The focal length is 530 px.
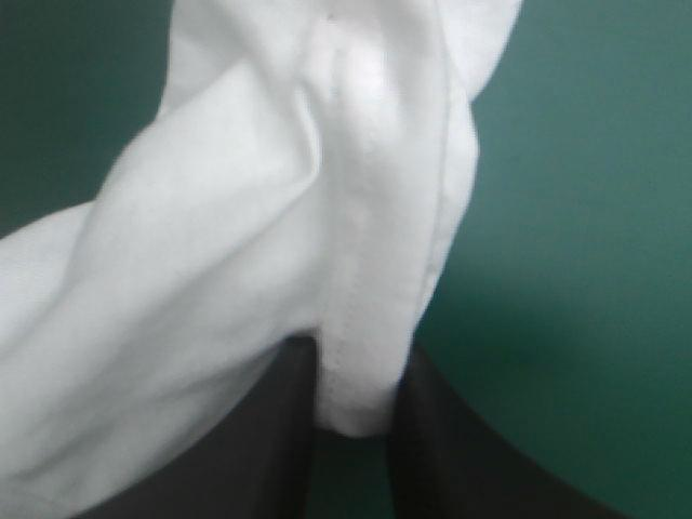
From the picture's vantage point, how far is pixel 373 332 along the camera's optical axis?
0.102m

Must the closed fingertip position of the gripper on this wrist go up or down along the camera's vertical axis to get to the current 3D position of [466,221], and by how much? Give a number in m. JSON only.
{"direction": "up", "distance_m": 0.035}

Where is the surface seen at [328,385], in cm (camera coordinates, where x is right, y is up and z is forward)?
(-0.3, -3.1, 10.8)

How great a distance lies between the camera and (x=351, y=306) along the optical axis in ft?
0.336

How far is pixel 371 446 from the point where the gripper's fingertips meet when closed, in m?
0.016

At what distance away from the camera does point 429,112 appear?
0.093m

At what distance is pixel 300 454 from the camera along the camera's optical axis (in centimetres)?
9.5

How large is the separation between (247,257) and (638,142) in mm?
77

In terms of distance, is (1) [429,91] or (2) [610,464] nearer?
(1) [429,91]

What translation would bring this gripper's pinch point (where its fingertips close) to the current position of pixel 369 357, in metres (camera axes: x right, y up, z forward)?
(0.003, 0.008, -0.018)

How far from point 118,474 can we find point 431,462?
75mm

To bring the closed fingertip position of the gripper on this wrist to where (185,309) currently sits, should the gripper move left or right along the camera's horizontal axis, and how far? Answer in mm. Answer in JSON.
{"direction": "left", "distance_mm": 32}

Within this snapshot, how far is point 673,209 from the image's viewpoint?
0.338 ft

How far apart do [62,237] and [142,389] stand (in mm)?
34

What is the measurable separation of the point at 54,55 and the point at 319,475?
10.5cm

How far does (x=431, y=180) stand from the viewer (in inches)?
3.73

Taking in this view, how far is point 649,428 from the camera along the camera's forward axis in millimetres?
112

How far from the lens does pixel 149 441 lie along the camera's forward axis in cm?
11.2

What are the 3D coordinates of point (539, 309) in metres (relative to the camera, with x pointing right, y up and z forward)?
(0.039, -0.015, 0.108)

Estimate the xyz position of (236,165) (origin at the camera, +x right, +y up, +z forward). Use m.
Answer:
(-0.020, 0.013, 0.100)

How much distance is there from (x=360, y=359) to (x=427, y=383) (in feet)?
0.048

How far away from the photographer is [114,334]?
10.1cm
